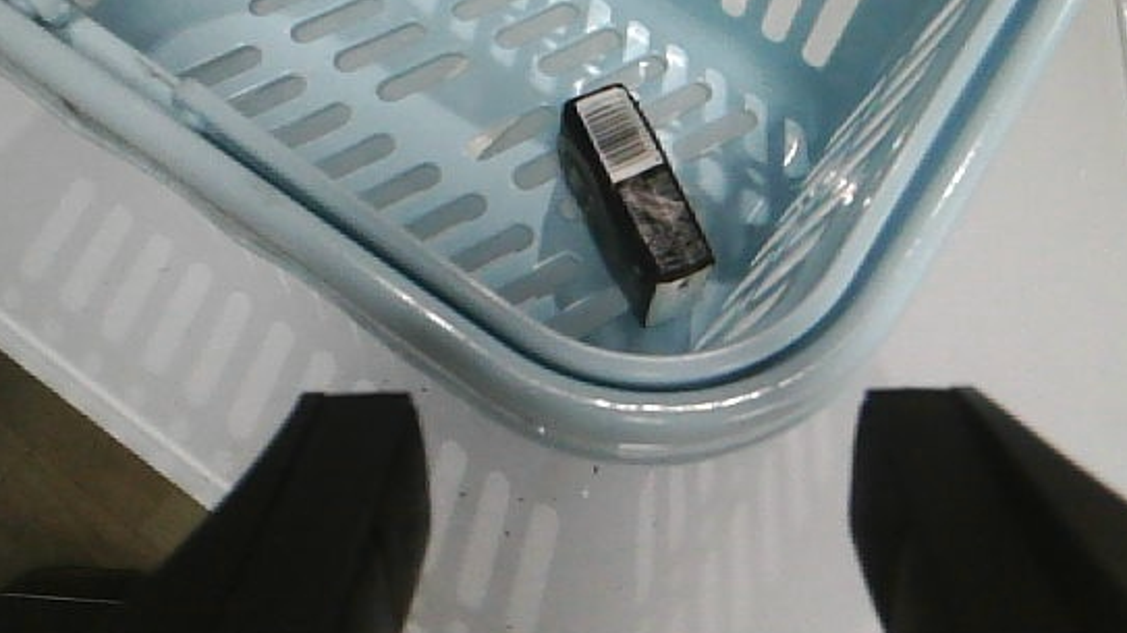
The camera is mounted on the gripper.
Of the basket and the tissue, the camera is closer to the basket.
The physical length of the tissue comes to roughly 3 inches.
A string stretched from the basket @ (787,401) to the tissue @ (636,202) would measure 6 inches.
